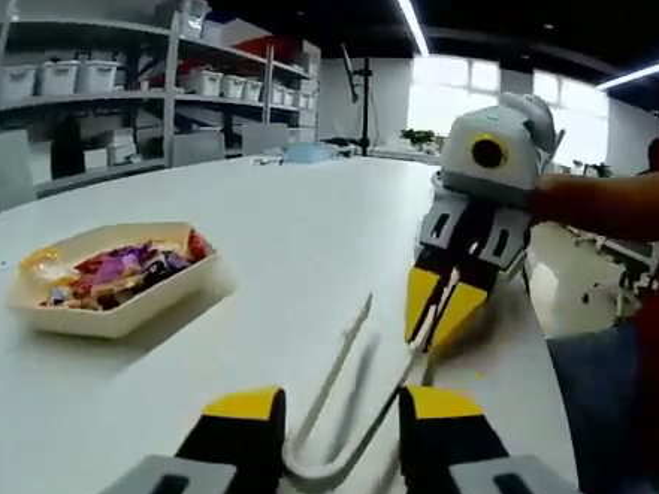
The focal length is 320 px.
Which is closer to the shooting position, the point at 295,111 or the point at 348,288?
the point at 348,288

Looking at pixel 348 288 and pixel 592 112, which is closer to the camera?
pixel 348 288

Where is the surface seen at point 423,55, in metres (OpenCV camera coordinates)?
(1.698, -3.514, 4.816)

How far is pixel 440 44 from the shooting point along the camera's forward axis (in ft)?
14.854

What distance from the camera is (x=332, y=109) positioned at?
5.378 meters

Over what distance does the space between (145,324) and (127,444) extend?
0.109 metres

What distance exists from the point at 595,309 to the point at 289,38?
206.08 inches

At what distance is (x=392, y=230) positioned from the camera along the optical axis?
0.449 metres

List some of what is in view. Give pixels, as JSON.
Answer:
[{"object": "white table", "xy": [35, 412]}]

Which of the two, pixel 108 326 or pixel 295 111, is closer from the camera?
pixel 108 326

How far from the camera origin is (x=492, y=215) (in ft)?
0.723

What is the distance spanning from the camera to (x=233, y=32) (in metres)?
3.252

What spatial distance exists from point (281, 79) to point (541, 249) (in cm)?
402.9

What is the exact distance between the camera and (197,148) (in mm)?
2411

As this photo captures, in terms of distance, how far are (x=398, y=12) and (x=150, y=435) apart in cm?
500.8

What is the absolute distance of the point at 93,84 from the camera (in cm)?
147.7

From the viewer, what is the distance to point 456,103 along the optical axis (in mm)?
4932

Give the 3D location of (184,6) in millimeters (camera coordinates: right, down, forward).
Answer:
(-1288, -2110, 1938)
